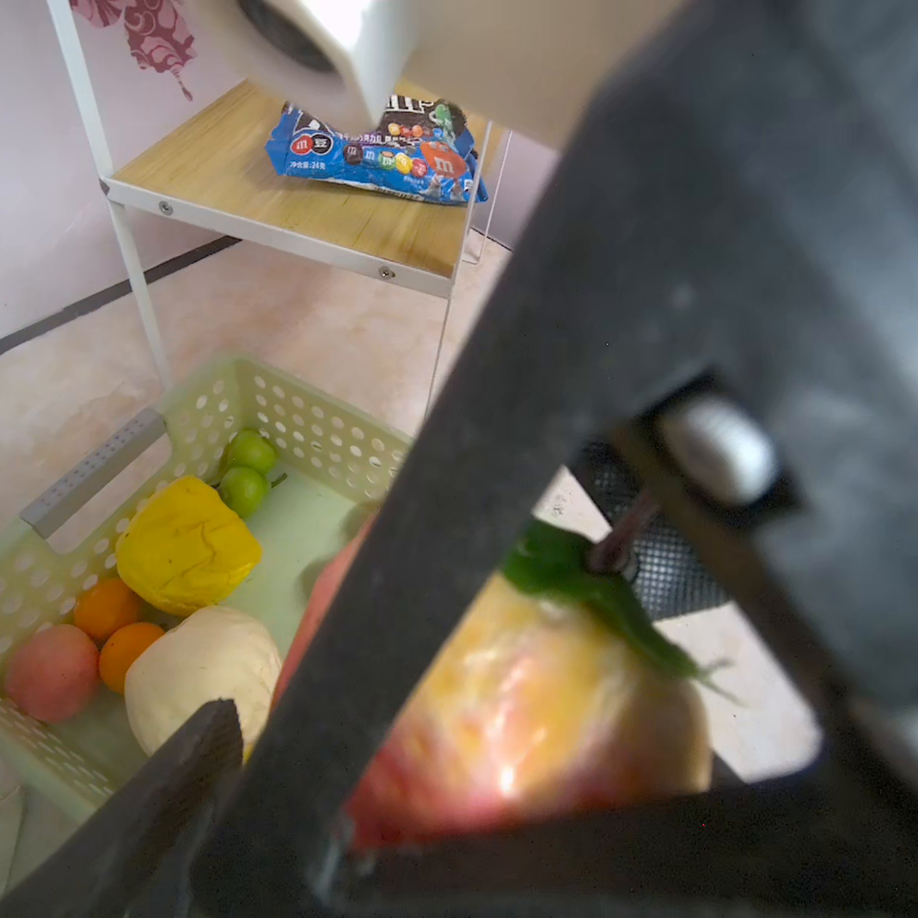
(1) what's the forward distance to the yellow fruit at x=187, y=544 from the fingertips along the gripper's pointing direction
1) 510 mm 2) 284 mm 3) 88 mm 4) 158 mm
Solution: 4)
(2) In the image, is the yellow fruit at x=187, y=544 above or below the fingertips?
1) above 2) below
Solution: 1)
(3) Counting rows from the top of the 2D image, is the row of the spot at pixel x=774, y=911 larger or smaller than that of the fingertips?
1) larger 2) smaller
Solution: 1)
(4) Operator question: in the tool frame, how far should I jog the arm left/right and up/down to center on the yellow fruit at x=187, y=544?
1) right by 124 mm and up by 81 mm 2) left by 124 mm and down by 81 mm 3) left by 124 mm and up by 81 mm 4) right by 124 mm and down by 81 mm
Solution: 2)
